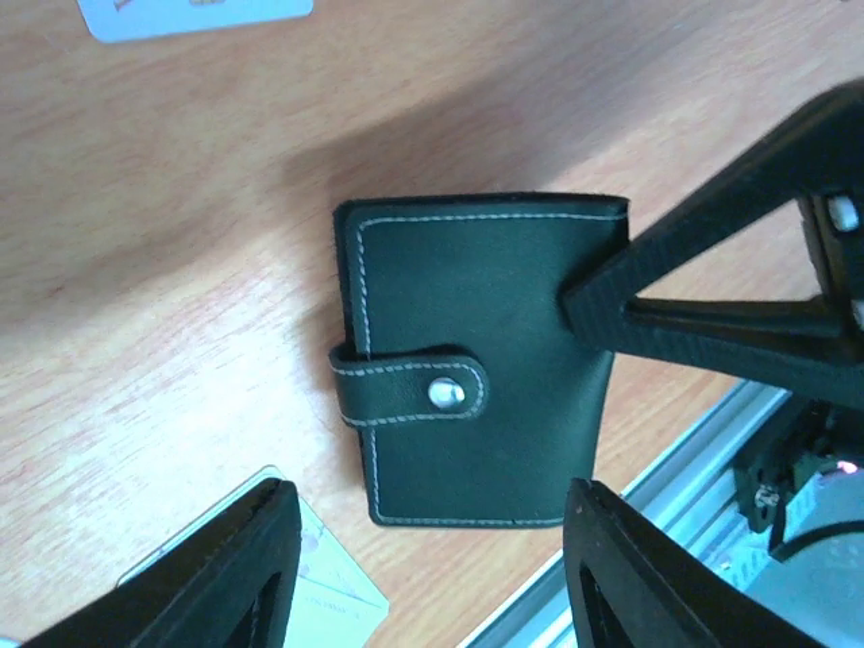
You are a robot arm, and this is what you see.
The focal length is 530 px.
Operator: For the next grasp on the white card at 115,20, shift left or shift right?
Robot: Left.
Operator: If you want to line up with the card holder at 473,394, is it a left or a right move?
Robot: Right.
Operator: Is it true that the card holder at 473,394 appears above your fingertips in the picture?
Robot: Yes.
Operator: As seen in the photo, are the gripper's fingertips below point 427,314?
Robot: Yes.
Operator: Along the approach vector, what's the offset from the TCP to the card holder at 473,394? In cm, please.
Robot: 5.6 centimeters.
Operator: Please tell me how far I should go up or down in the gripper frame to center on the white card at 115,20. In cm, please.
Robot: Up by 8.1 centimeters.
